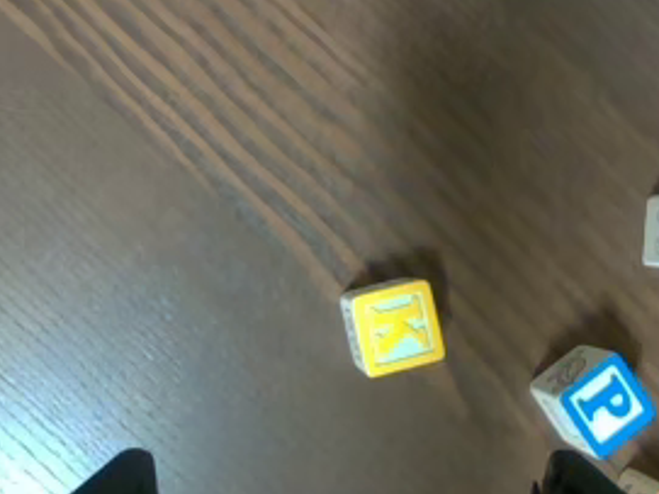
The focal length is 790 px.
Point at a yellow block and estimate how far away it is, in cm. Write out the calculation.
Location: (392, 312)
Edges: (351, 337), (436, 316)
Apparent size = sqrt((436 - 351)^2 + (337 - 316)^2) = 88 px
Actual size: about 3.2 cm
Distance = focal length * actual size / apparent size = 790 * 3.2 / 88 = 28.7 cm
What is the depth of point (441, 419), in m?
0.32
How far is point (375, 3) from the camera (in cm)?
32.7
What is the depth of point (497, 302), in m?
0.33
